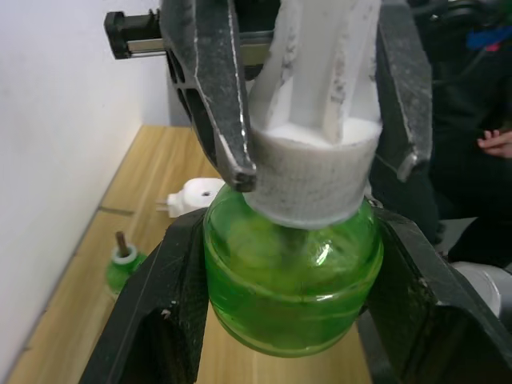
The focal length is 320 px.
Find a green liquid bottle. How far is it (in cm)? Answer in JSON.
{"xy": [289, 288], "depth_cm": 6.2}
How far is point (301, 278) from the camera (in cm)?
6.2
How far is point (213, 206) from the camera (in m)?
0.07
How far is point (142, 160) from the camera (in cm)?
50.2
